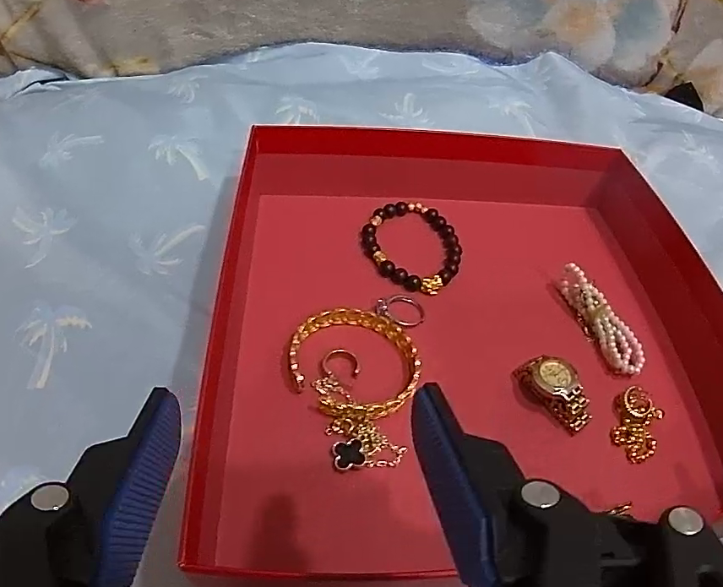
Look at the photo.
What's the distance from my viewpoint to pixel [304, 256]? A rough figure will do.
around 28 centimetres

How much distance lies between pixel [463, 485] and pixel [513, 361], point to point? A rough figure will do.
around 17 centimetres

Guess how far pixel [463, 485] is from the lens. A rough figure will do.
around 9 centimetres

